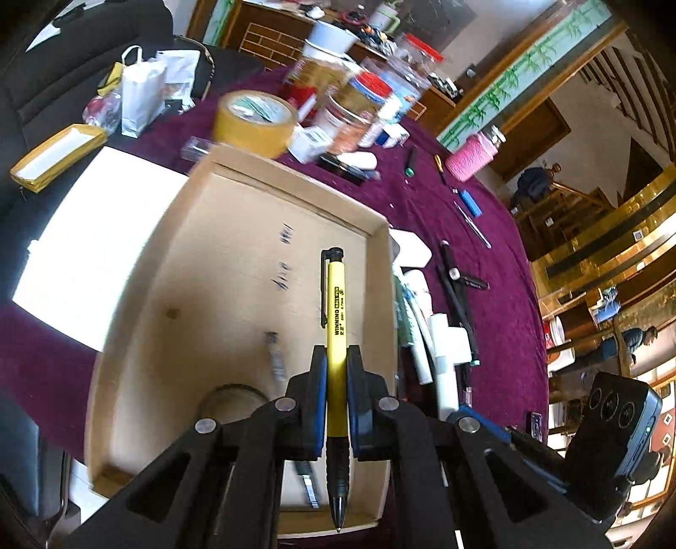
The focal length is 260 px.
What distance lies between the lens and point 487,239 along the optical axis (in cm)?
53.6

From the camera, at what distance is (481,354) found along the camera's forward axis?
0.35 meters

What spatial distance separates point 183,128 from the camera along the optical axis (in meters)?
0.25

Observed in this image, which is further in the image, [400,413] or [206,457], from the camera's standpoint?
[400,413]

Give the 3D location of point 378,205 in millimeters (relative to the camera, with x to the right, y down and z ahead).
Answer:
(62, -116, 367)

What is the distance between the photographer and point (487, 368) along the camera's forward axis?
1.129 feet

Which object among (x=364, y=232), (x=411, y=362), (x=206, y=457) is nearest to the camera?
(x=206, y=457)

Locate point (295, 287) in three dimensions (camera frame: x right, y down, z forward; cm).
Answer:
(-3.7, 0.3, 23.2)

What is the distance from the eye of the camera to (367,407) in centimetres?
8.1

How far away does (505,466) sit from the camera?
0.157ft

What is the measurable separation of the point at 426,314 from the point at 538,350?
0.45 metres

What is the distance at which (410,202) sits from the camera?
0.42m

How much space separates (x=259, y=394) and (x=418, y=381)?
17.4 cm

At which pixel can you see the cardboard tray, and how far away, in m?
[237, 262], 0.212 m

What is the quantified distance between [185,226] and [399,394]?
10.05 inches

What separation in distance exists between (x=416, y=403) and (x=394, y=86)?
52.3cm

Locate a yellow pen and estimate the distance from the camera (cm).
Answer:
(335, 320), 11.8 cm

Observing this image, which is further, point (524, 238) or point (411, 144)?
point (524, 238)

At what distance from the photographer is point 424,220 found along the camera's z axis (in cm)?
41.7
